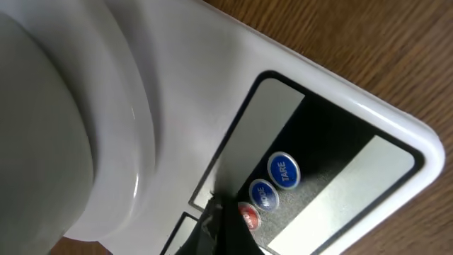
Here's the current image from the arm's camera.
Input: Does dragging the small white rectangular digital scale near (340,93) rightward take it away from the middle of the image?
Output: Yes
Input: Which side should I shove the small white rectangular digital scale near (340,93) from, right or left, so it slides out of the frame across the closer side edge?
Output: Left
